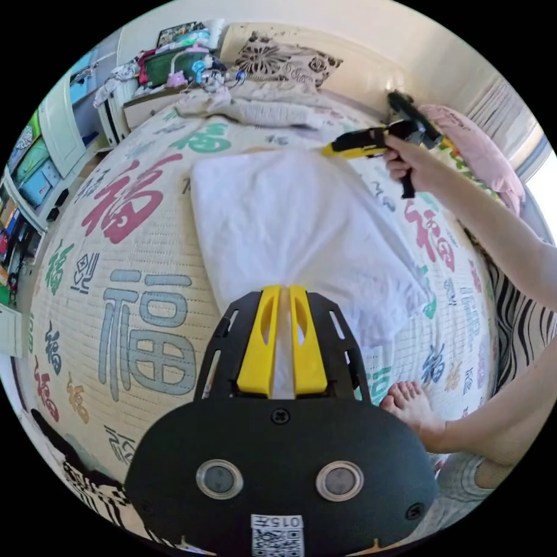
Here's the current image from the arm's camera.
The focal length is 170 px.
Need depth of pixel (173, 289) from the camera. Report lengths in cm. 18.0 centimeters
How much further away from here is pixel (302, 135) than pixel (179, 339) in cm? 22.6 centimeters
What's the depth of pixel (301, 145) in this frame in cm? 35.5 centimeters
